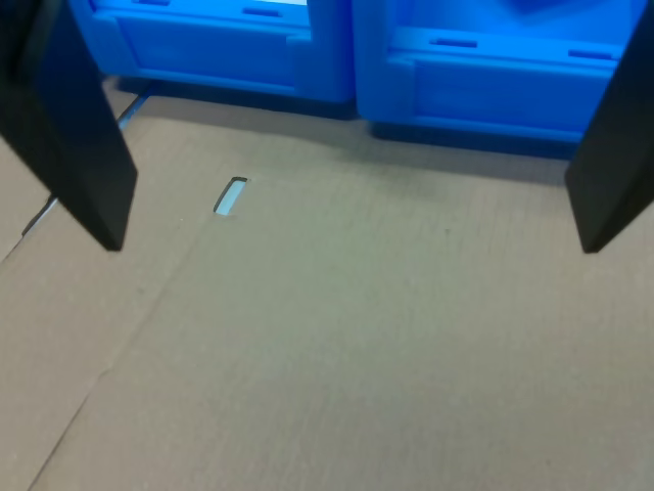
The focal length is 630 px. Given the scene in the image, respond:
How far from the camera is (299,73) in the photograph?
12.20 inches

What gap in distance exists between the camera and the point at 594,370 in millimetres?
239

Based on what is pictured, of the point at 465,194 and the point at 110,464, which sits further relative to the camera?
the point at 465,194

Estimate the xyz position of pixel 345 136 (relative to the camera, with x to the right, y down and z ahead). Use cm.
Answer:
(0.9, -5.8, 33.9)

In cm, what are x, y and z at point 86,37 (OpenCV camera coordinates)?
(-12.6, -10.7, 32.9)

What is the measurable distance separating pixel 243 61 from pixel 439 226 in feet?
0.420

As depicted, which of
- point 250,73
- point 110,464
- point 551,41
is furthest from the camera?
point 250,73

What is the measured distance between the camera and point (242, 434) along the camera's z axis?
0.226m

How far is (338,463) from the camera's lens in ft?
0.713

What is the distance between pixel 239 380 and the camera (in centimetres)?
24.1

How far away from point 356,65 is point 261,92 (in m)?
0.062

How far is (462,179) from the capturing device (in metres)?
0.313

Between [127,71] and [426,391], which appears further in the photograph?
[127,71]

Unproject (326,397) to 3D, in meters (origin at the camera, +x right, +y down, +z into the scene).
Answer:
(-0.001, 0.057, 0.235)

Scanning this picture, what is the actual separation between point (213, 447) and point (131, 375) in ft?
0.150

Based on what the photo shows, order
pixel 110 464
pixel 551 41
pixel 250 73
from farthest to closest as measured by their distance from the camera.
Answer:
pixel 250 73, pixel 551 41, pixel 110 464

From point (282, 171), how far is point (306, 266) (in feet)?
0.216

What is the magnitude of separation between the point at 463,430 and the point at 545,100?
0.498ft

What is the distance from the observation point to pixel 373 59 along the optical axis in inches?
11.25

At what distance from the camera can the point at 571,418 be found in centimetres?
22.6

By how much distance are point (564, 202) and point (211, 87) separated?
0.208 metres

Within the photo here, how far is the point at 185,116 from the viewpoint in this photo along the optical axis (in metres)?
0.356

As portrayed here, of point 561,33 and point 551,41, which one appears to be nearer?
point 551,41
